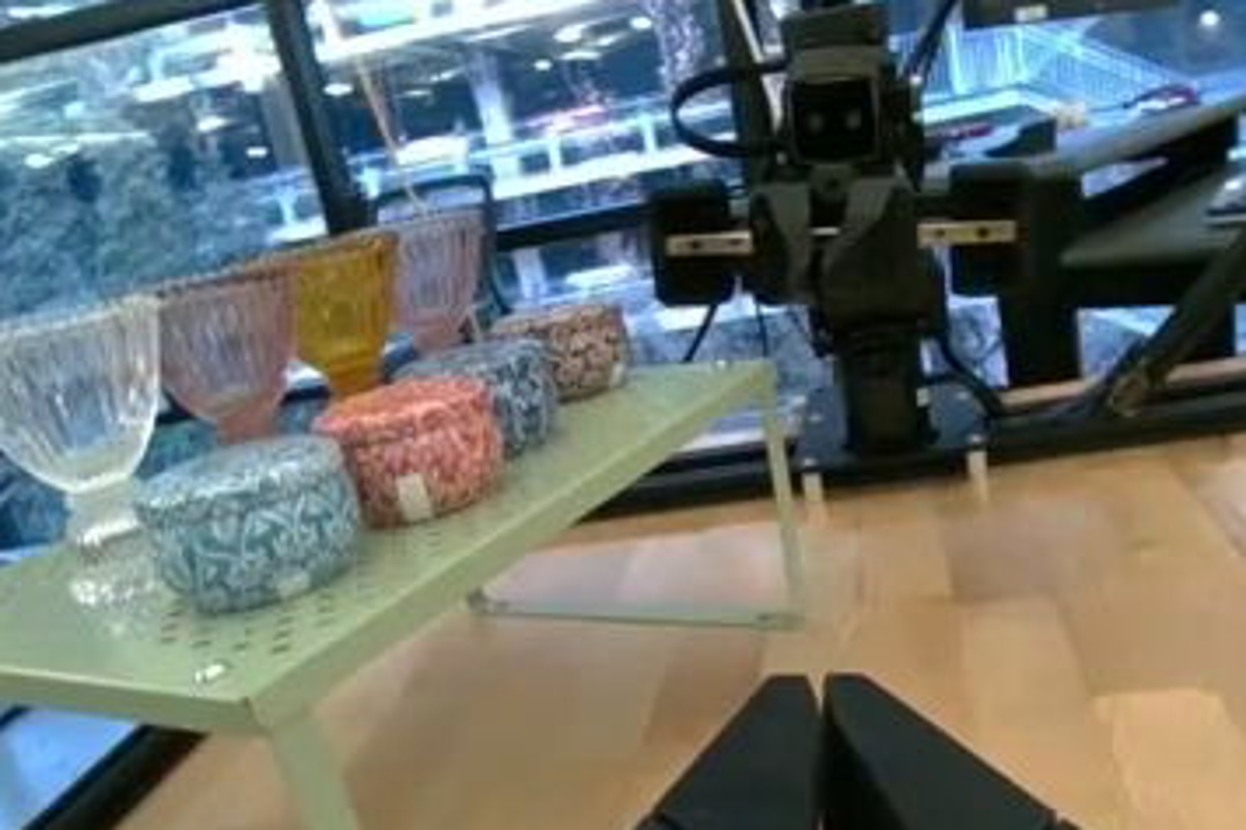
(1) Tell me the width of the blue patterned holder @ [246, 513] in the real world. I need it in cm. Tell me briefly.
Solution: It measures about 5.8 centimetres.
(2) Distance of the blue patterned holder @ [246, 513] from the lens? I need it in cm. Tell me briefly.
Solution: It's about 32.4 centimetres away.
